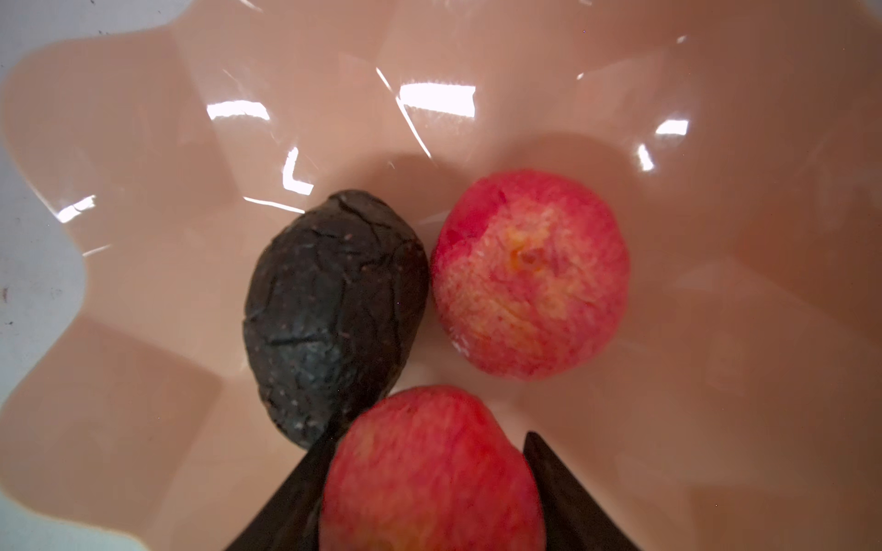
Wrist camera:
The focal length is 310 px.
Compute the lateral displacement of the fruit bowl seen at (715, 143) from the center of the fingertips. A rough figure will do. Right 0.08 m
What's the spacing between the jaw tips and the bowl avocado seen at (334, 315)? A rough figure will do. 0.05 m
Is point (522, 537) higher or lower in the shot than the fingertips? Lower
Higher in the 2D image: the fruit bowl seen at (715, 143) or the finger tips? The fruit bowl seen at (715, 143)
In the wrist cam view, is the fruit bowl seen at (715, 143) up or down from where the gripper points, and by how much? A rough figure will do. Up 0.08 m
